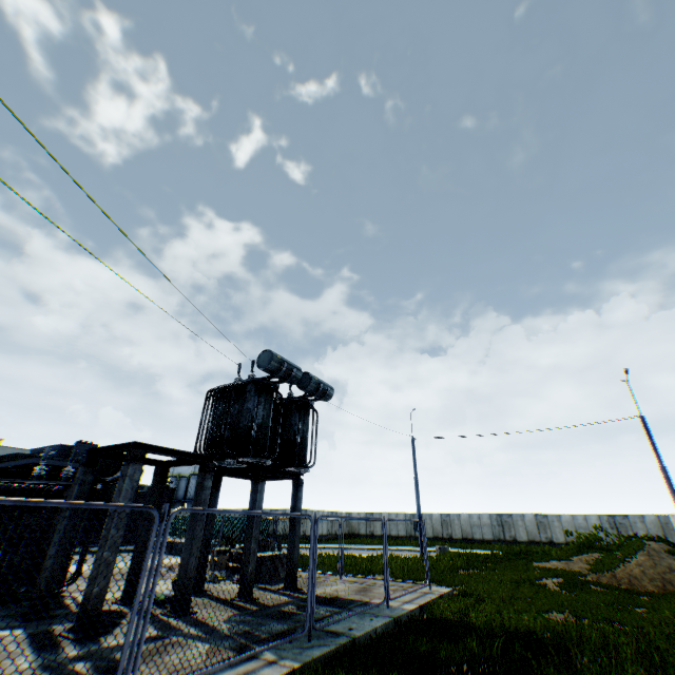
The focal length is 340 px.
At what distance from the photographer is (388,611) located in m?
8.91

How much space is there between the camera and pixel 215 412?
12.9m

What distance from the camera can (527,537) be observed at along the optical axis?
3866 centimetres

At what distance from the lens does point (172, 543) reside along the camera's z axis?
955 inches

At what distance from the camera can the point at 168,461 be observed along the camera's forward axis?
1086 centimetres

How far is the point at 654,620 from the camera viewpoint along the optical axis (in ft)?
28.6

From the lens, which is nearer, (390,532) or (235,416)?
(235,416)

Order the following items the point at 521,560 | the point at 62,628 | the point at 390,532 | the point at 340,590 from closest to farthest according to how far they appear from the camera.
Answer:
the point at 62,628, the point at 340,590, the point at 521,560, the point at 390,532

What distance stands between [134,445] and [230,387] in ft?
13.7

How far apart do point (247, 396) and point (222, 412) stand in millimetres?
1033

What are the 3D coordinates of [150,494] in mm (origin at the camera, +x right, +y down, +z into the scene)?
(-5768, 4826, 10398)

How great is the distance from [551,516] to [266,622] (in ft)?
139

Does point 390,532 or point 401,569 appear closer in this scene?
point 401,569

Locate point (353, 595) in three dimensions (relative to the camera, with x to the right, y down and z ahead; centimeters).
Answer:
(52, 821, 1074)

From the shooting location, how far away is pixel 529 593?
10641 millimetres

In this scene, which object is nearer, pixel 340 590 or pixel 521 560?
pixel 340 590

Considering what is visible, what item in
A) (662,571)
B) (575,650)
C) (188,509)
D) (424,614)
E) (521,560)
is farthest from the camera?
(521,560)

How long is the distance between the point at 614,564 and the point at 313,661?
14.5 meters

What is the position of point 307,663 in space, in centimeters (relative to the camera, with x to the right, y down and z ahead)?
(-50, 542, 561)

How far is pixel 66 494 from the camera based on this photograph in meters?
10.3

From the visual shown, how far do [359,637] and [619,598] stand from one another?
9127 millimetres

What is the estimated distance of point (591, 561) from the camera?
1484 cm

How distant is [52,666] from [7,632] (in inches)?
104
